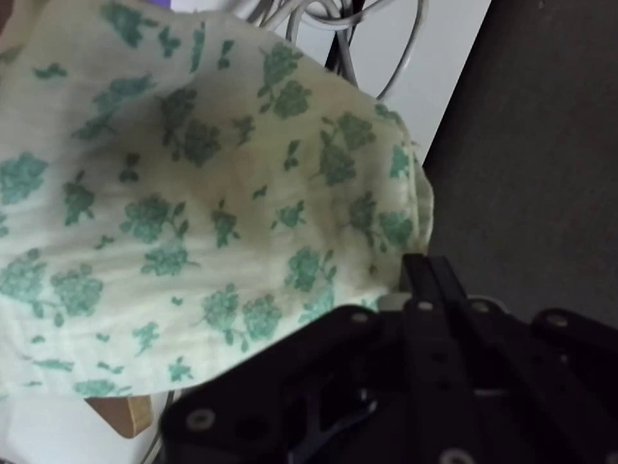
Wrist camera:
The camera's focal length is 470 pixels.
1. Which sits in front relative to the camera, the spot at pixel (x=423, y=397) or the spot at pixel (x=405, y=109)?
spot at pixel (x=423, y=397)
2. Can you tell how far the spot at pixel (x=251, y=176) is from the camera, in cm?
16.4
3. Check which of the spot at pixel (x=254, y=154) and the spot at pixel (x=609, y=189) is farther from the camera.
spot at pixel (x=609, y=189)
